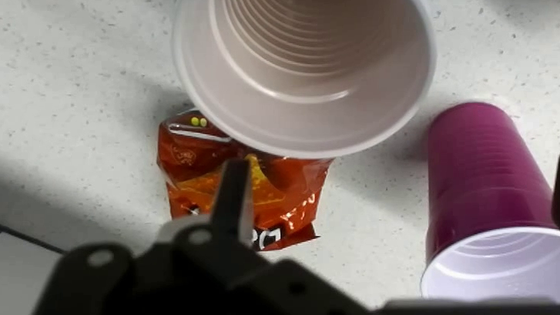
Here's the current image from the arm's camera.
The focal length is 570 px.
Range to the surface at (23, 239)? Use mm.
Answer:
It's 495 mm away.
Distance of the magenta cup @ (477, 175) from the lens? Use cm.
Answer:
Looks like 30.3 cm.
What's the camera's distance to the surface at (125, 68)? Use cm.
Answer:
36.3 cm.
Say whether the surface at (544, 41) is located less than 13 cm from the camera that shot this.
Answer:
No.
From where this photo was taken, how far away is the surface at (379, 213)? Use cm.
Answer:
Around 43.4 cm.
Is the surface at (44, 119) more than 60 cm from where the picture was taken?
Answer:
No.
